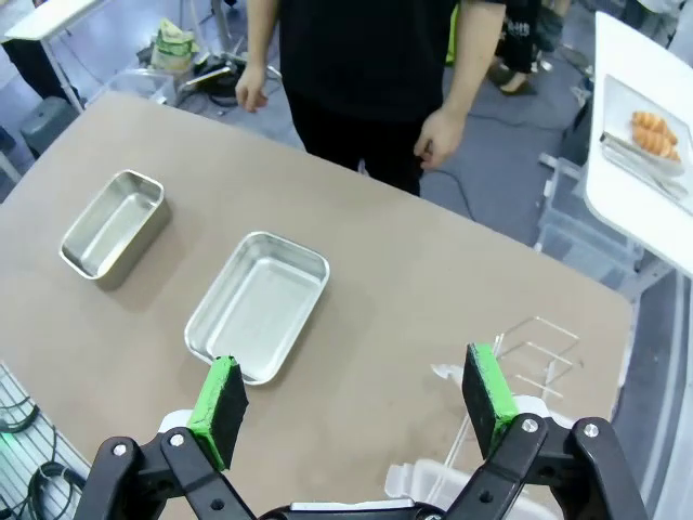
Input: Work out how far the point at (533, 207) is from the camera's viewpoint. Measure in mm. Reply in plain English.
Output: The distance between the lens and the point at (533, 207) is 1751 millimetres.
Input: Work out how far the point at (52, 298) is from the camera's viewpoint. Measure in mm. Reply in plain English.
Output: The distance between the lens and the point at (52, 298) is 527 millimetres.
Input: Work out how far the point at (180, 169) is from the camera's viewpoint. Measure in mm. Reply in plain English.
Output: The distance between the lens and the point at (180, 169) is 644 millimetres.
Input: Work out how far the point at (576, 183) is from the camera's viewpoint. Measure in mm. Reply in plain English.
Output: The distance between the lens and the point at (576, 183) is 1783 millimetres.
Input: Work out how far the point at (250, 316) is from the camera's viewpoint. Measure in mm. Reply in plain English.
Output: The distance between the lens and the point at (250, 316) is 520 millimetres.
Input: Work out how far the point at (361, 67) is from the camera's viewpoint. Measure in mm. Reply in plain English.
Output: The distance between the lens and the point at (361, 67) is 597 millimetres.
